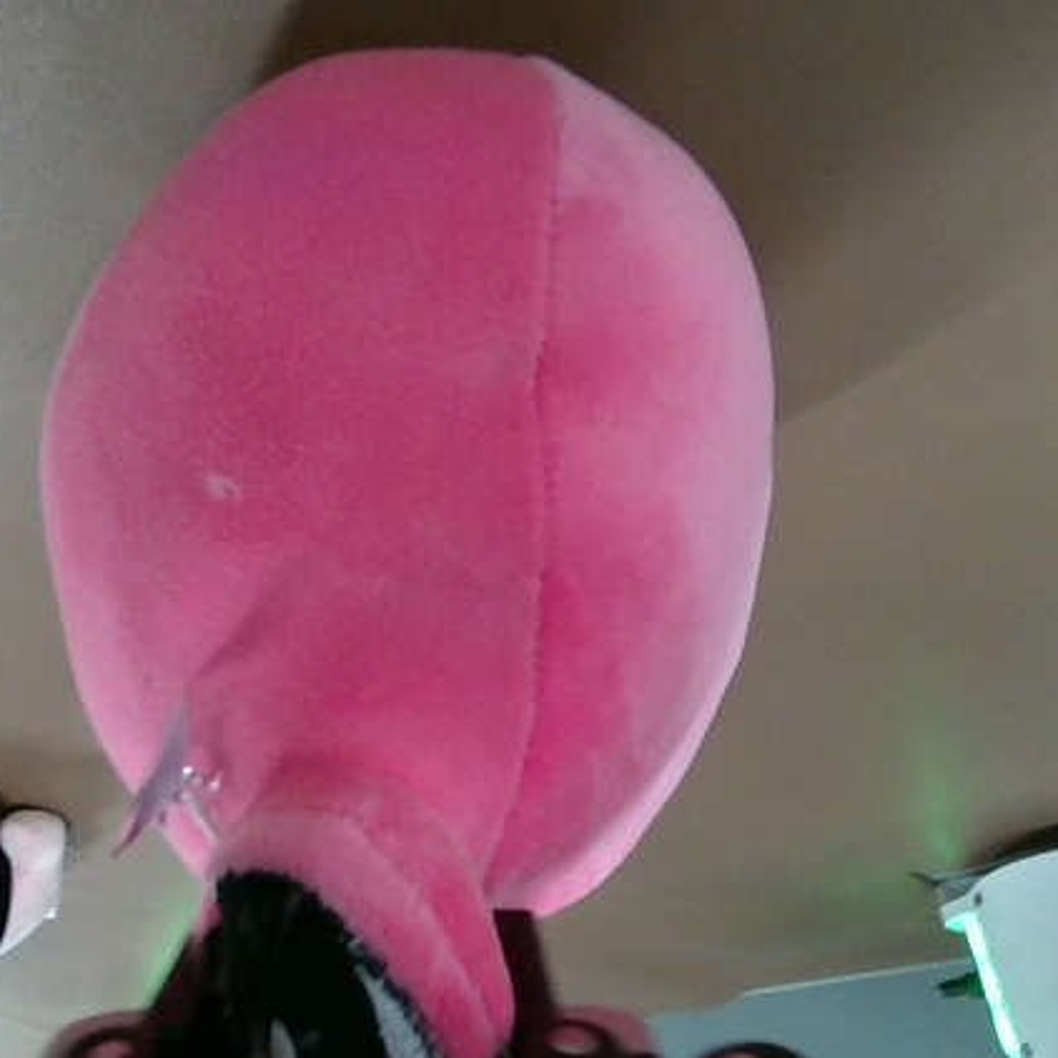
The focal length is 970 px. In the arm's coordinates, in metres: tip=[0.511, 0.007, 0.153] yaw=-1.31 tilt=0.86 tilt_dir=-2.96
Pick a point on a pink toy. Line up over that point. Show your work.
Pink toy: at (409, 424)
Spot straight below the gripper: (433, 340)
Offset right in the picture ≈ 0.004 m
Offset up in the picture ≈ 0.072 m, ignoring height (the point only appears below the landing spot because of the viewpoint)
Picture right, in the arm's axes = (cos(yaw), sin(yaw)) = (cos(-1.31), sin(-1.31)) = (0.258, -0.966)
Picture up, in the arm's axes = (-sin(yaw), cos(yaw)) = (0.966, 0.258)
Move = offset right × picture right + offset up × picture up = 0.004 × (0.258, -0.966) + 0.072 × (0.966, 0.258) = (0.071, 0.015) m
Goal = tip + move = (0.511, 0.007) + (0.071, 0.015) = (0.582, 0.022) m
Length of the move = √(0.071² + 0.015²) = 0.073 m
Already lined up (within 0.02 m)? 0.073 ≥ 0.02, so no
